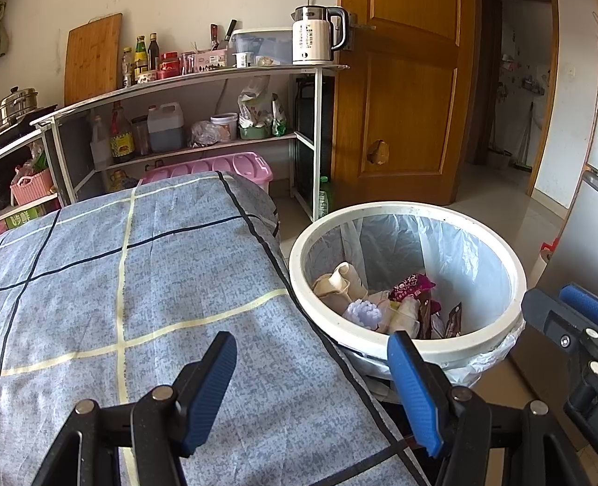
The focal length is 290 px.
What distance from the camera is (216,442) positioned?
0.437 ft

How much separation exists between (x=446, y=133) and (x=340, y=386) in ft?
4.865

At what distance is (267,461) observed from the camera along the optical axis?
124mm

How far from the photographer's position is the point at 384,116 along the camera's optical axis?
1.159 meters

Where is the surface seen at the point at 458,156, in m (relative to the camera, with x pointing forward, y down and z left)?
(1.354, -0.490, -0.870)

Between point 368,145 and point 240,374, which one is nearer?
point 240,374

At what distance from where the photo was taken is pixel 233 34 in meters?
0.906

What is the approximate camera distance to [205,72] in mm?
787

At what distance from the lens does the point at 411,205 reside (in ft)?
1.152

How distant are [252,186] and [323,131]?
2.591 feet

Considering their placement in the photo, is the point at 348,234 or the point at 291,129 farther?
the point at 291,129

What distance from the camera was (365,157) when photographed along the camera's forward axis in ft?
4.108

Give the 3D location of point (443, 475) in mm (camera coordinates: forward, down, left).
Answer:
(41, 51, -32)

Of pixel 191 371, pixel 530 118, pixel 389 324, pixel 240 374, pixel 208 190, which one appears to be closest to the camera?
pixel 191 371

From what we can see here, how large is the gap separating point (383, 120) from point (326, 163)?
33.1cm

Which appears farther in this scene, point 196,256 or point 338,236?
point 338,236

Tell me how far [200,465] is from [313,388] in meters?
0.087

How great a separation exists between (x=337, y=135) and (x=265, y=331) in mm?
1113

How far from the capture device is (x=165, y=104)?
41.14 inches

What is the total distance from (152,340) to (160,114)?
3.787ft

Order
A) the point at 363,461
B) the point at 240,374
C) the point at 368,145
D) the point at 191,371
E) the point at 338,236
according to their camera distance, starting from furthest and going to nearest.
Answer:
the point at 368,145 > the point at 338,236 > the point at 240,374 > the point at 363,461 > the point at 191,371

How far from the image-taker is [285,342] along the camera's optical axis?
0.202 metres

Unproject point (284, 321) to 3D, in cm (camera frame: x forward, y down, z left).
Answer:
(21.4, 6.0, 1.1)
